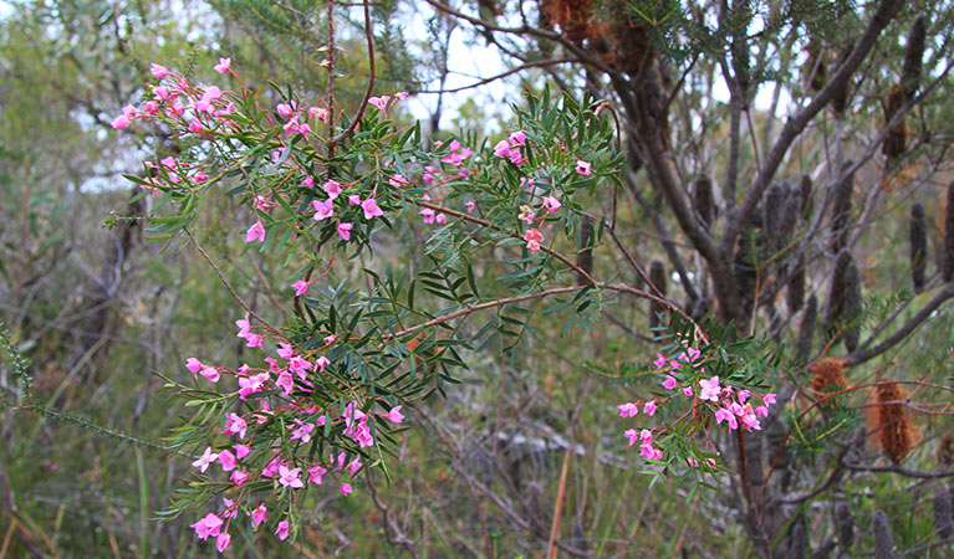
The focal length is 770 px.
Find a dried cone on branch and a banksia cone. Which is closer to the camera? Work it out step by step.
Dried cone on branch: at (891, 421), depth ≈ 106.1 cm
Banksia cone: at (842, 209), depth ≈ 129.9 cm
Compare the depths: 106.1 < 129.9
Closer to the camera: dried cone on branch
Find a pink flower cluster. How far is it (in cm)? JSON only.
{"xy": [297, 430], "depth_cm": 67.4}
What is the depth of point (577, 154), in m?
0.73
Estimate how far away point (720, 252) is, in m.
1.19
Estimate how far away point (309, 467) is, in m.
0.70
